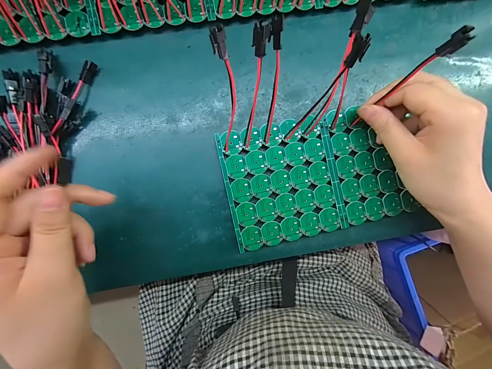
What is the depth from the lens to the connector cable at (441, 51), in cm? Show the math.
Edge pixels: (379, 104), (474, 26)
Real size across the line of sight ~ 9.2 cm
Apparent size = sqrt((474 - 379)**2 + (104 - 26)**2) = 123 px
Focal length ~ 250 px
Distance = focal length * real size / apparent size = 250 * 9.2 / 123 = 18.7 cm
